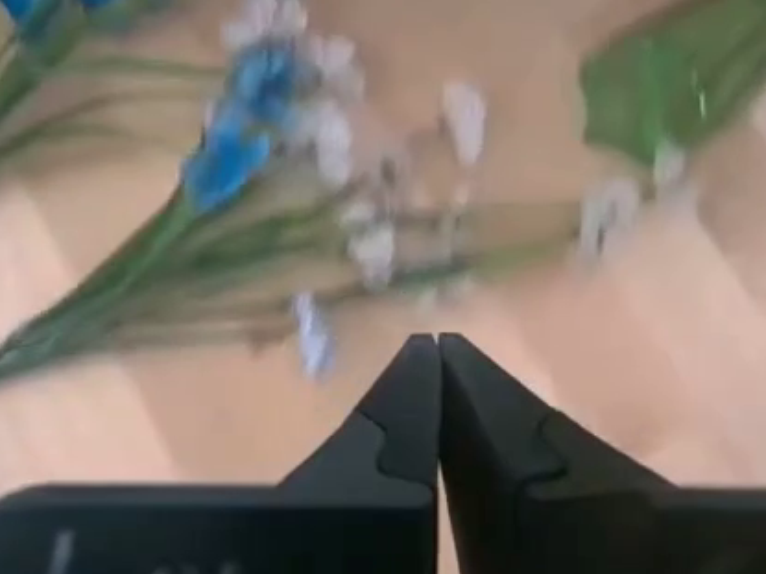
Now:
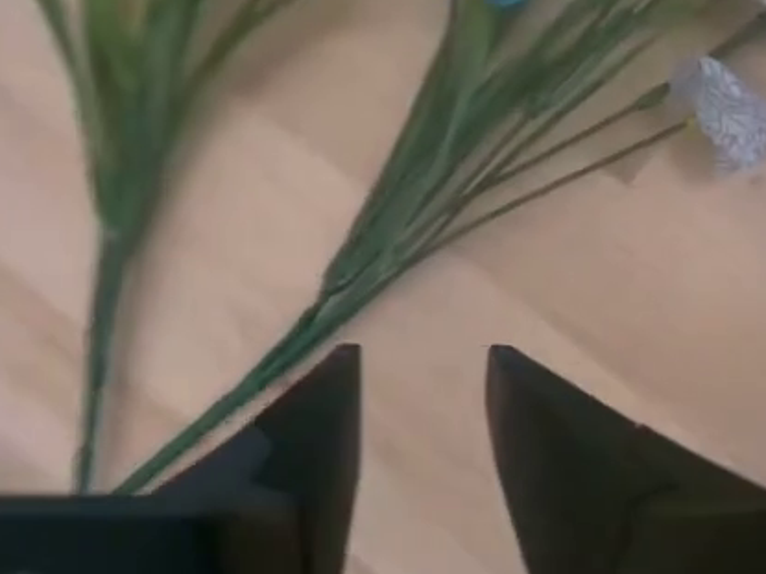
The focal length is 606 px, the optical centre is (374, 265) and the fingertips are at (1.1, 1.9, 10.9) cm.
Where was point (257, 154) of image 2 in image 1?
[11, 224]
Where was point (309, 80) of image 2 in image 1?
[71, 189]
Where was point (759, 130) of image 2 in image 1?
[328, 357]
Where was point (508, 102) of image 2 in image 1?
[181, 269]
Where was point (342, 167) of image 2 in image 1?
[66, 256]
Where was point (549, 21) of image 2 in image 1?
[230, 227]
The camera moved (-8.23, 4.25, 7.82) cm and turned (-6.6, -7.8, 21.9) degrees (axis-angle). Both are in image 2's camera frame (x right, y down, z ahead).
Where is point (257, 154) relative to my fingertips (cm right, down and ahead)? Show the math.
Same point in image 1: (11, 224)
Lens distortion: small
Without the rotation = (11, 224) rotated by (6.6, 7.8, -21.9) degrees = (110, 275)
Parallax in x = 110 - 257 = -147 px
Pixels from centre = 110 - 374 = -264 px
Depth = (focal length * move right - pixels from centre * move ahead) / parallax = (606 * (-8.23) - (-264) * 7.82) / (-147) = (-4987.38 - (-2064.48)) / (-147) = -2922.9 / (-147) = 19.9 cm
Right of the camera = (x - centre x) * depth / focal length = (257 - 374) * 19.9 / 606 = -3.8 cm
Down from the camera = (y - centre y) * depth / focal length = (154 - 265) * 19.9 / 606 = -3.6 cm
Offset = (right, down, depth) - fingertips = (-3.8, -3.6, 19.9) - (1.1, 1.9, 10.9) = (-4.9, -5.5, 9.0) cm
Between the fingers? no
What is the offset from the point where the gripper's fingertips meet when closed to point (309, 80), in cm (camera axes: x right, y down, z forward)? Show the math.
Same point in image 1: (71, 189)
Lens distortion: small
Without the rotation = (71, 189) rotated by (6.6, 7.8, -21.9) degrees = (145, 224)
Parallax in x = 145 - 309 = -164 px
Pixels from centre = 145 - 374 = -229 px
Depth = (focal length * move right - pixels from centre * move ahead) / parallax = (606 * (-8.23) - (-229) * 7.82) / (-164) = (-4987.38 - (-1790.78)) / (-164) = -3196.6 / (-164) = 19.5 cm
Right of the camera = (x - centre x) * depth / focal length = (309 - 374) * 19.5 / 606 = -2.1 cm
Down from the camera = (y - centre y) * depth / focal length = (80 - 265) * 19.5 / 606 = -6.0 cm
Offset = (right, down, depth) - fingertips = (-2.1, -6.0, 19.5) - (1.1, 1.9, 10.9) = (-3.2, -7.9, 8.6) cm
Between the fingers? no
